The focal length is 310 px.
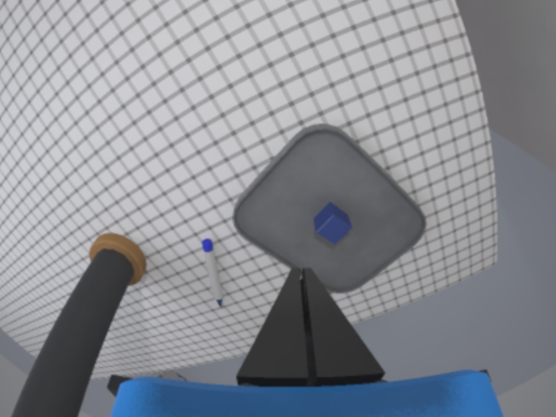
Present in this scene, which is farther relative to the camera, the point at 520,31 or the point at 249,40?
the point at 520,31

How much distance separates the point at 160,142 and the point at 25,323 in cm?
65.6

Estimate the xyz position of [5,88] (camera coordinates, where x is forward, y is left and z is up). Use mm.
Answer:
(268, 358, 164)

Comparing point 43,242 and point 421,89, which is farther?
point 43,242

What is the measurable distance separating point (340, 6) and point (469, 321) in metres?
2.306

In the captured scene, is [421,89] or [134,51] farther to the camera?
[421,89]

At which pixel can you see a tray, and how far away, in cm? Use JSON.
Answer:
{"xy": [309, 189], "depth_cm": 35.1}

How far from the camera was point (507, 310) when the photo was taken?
1799 mm

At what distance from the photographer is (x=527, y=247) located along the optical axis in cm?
147.3

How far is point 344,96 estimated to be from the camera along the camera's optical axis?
0.297 meters

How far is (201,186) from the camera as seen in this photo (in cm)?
35.2

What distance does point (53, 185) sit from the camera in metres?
0.347

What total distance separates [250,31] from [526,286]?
7.979 feet

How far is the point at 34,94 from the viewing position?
278mm

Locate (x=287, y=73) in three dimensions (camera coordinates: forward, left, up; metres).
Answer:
(0.285, -0.010, 0.135)

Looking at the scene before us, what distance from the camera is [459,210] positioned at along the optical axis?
14.51 inches

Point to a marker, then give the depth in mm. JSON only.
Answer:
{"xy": [213, 270], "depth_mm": 404}

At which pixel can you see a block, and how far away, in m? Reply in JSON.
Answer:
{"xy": [331, 222], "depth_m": 0.339}

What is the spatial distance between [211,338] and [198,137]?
1.219 ft

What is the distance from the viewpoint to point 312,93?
0.296 m
